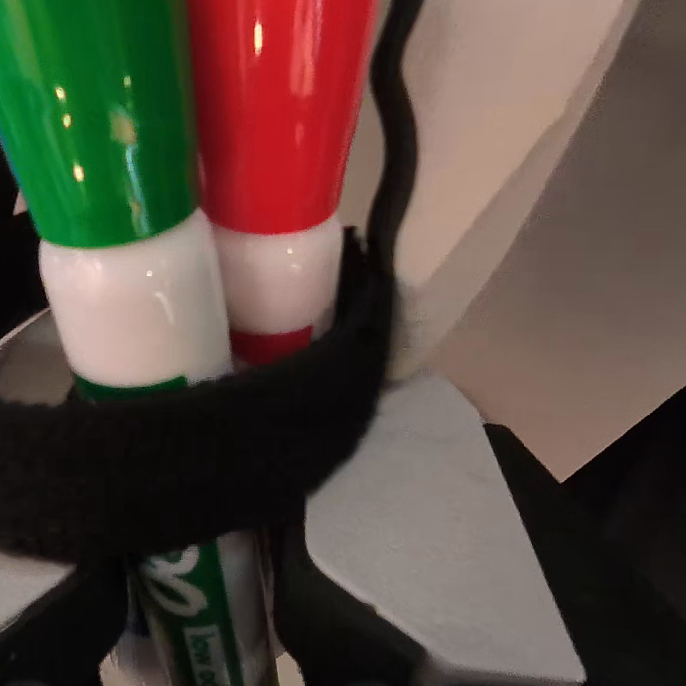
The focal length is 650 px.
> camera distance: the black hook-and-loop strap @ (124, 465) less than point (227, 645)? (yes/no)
Yes.
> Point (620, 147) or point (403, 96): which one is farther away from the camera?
Point (620, 147).
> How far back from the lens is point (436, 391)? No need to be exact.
102 mm.
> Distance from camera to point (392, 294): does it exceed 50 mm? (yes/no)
Yes.
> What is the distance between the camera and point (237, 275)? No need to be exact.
66 mm.
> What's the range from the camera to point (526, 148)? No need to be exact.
81 mm.
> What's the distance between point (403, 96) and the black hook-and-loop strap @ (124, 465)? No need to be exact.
52 mm.
